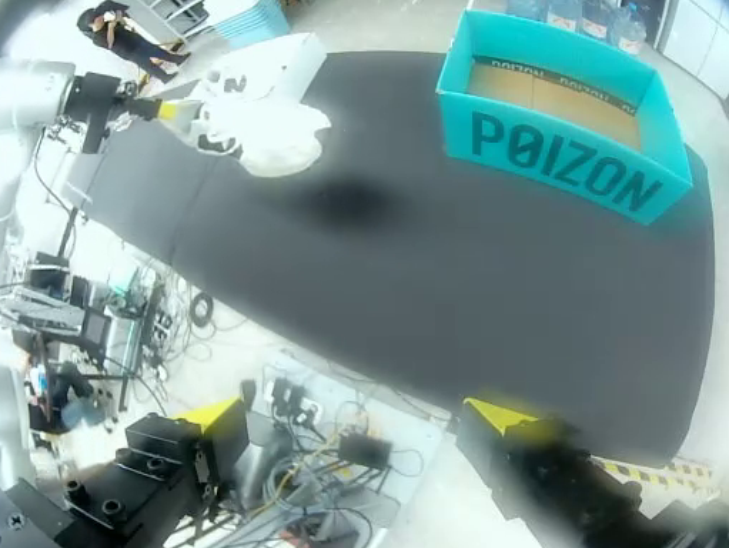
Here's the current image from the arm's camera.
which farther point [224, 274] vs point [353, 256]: Point [224, 274]
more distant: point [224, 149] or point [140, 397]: Point [140, 397]
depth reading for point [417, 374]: 43 cm
